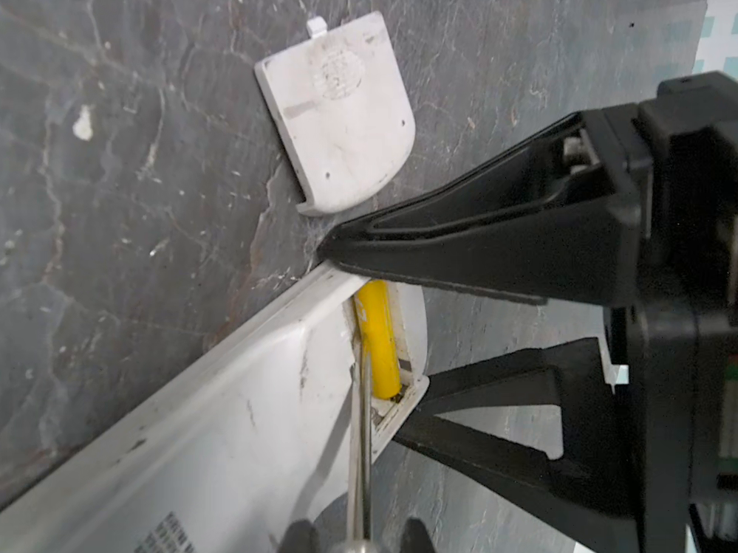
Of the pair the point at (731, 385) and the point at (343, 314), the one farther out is the point at (343, 314).
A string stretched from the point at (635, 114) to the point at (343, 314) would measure 85 mm.
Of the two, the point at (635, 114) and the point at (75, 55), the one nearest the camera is the point at (75, 55).
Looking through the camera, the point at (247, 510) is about 111 mm away.
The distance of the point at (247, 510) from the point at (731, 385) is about 104 mm.
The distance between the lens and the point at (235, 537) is 109 mm.
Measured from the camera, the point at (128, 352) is 105 mm away.
